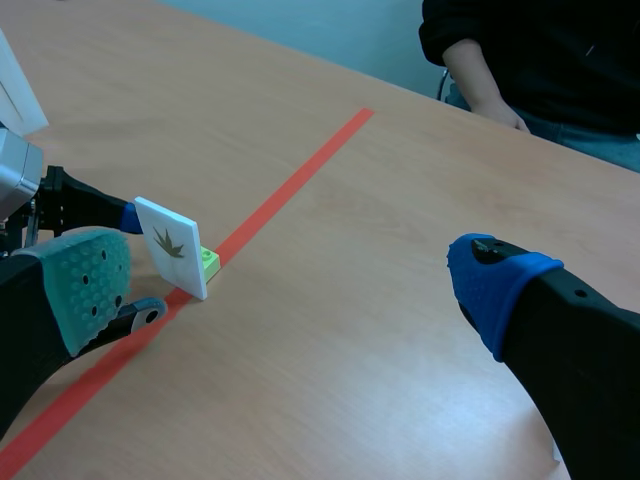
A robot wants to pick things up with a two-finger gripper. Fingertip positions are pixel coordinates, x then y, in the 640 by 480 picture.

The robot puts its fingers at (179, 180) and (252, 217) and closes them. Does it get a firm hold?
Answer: No

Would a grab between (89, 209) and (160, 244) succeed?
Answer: No

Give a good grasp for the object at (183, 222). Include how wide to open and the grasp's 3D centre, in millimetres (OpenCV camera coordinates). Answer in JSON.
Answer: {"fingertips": [[150, 262], [191, 215]], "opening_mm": 54, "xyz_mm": [-124, 0, 313]}

